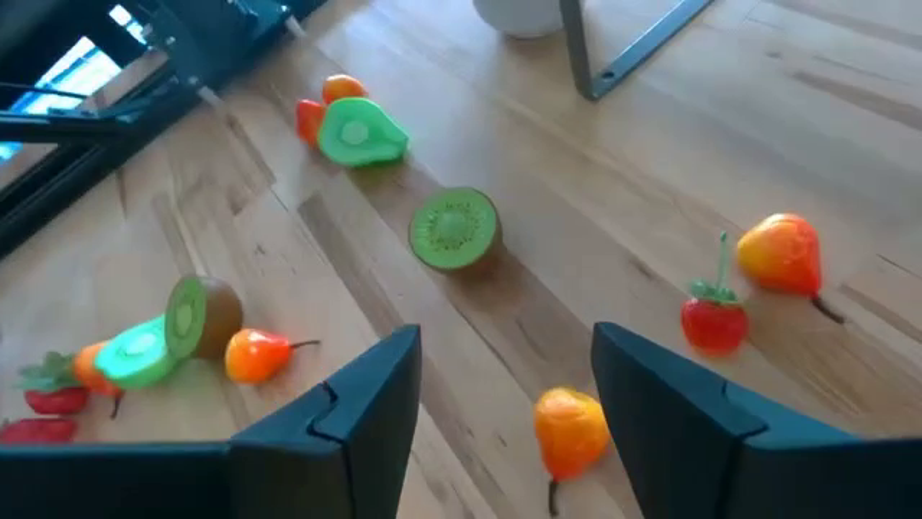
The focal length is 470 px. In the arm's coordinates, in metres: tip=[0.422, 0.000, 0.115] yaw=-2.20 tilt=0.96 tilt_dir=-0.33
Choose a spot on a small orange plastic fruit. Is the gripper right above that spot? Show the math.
Small orange plastic fruit: at (571, 430)
Spot straight below the gripper: (591, 420)
Gap right in the image ~ -0.008 m
Gap up in the image ~ -0.002 m
Image right, in the arm's axes = (cos(yaw), sin(yaw)) = (cos(-2.20), sin(-2.20)) = (-0.589, -0.808)
Image up, in the arm's axes = (-sin(yaw), cos(yaw)) = (0.808, -0.589)
Move = gap right * image right + gap up * image up = -0.008 * (-0.589, -0.808) + (-0.002) * (0.808, -0.589) = (0.003, 0.008) m
Goal = tip + move = (0.422, 0.000) + (0.003, 0.008) = (0.425, 0.008) m
Length of the move = sqrt(0.003**2 + 0.008**2) = 0.009 m
Lined up (within 0.02 m)? 0.009 < 0.02, so yes
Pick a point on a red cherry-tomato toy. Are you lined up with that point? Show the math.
Red cherry-tomato toy: at (715, 320)
Spot straight below the gripper: (591, 420)
Gap right in the image ~ 0.055 m
Gap up in the image ~ 0.039 m
Image right, in the arm's axes = (cos(yaw), sin(yaw)) = (cos(-2.20), sin(-2.20)) = (-0.589, -0.808)
Image up, in the arm's axes = (-sin(yaw), cos(yaw)) = (0.808, -0.589)
Move = gap right * image right + gap up * image up = 0.055 * (-0.589, -0.808) + 0.039 * (0.808, -0.589) = (-0.001, -0.067) m
Goal = tip + move = (0.422, 0.000) + (-0.001, -0.067) = (0.421, -0.067) m
Length of the move = sqrt((-0.001)**2 + (-0.067)**2) = 0.067 m
Lined up (within 0.02 m)? 0.067 >= 0.02, so no
